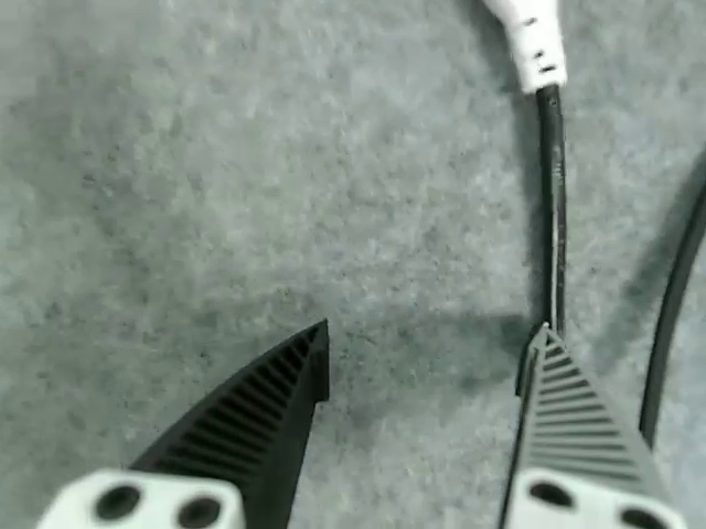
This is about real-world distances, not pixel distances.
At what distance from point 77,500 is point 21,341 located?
10.8cm

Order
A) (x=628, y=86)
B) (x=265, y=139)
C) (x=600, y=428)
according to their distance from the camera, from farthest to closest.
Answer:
(x=265, y=139) → (x=628, y=86) → (x=600, y=428)

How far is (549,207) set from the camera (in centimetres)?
11.6

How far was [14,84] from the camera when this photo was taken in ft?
0.506

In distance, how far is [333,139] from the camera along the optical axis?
130 millimetres

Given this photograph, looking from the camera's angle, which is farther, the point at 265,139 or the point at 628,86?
the point at 265,139

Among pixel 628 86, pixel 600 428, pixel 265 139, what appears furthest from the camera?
pixel 265 139

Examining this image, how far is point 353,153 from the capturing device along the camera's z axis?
129 millimetres

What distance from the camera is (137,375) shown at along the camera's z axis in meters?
0.147

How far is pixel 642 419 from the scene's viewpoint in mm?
112

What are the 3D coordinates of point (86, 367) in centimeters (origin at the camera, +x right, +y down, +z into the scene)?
(-8.0, 3.1, 15.1)

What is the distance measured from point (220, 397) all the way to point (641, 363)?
9.4 centimetres

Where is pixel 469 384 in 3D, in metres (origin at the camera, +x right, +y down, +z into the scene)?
(0.029, 0.030, 0.124)

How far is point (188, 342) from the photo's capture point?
0.143 meters

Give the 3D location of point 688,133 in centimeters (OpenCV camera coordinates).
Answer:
(7.5, -2.9, 11.2)

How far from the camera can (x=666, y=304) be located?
110 mm

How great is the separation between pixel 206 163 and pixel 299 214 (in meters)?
0.031

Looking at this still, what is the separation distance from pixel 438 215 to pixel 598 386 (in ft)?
0.172

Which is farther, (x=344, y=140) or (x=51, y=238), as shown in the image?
(x=51, y=238)

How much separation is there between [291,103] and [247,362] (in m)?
0.072

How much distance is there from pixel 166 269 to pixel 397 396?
0.244 ft

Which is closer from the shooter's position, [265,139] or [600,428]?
[600,428]

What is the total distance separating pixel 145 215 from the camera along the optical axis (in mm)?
145
